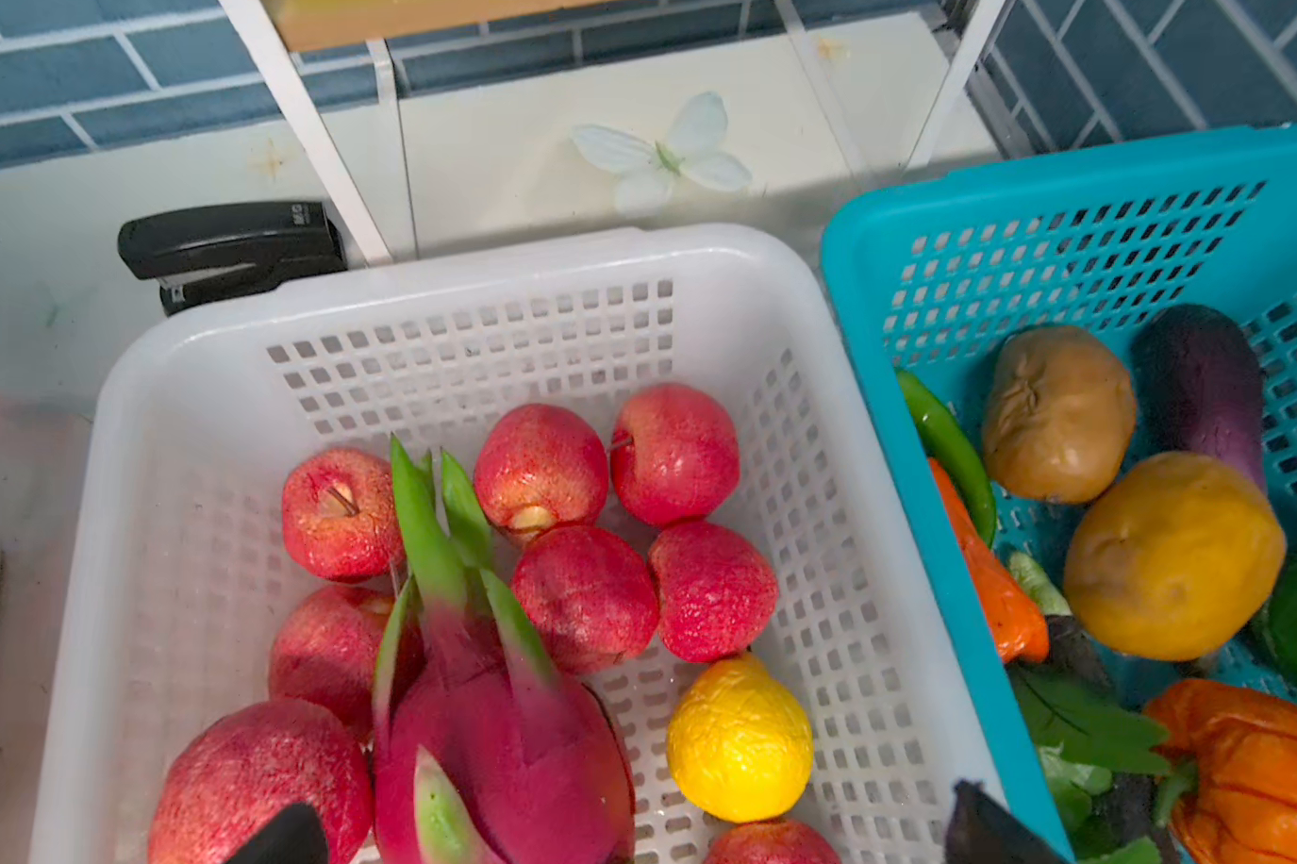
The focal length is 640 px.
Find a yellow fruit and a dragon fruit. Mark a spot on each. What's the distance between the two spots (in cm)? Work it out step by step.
Yellow fruit: pixel (738, 741), depth ≈ 22.6 cm
Dragon fruit: pixel (507, 793), depth ≈ 19.0 cm
Gap across the image ≈ 7.5 cm
Depth gap = 22.6 - 19.0 = 3.6 cm
Total distance = √(gap across the image² + depth gap²) = √(7.5² + 3.6²) = 8.3 cm
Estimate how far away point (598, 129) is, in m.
0.42
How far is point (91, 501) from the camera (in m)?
0.21
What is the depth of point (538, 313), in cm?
26.3
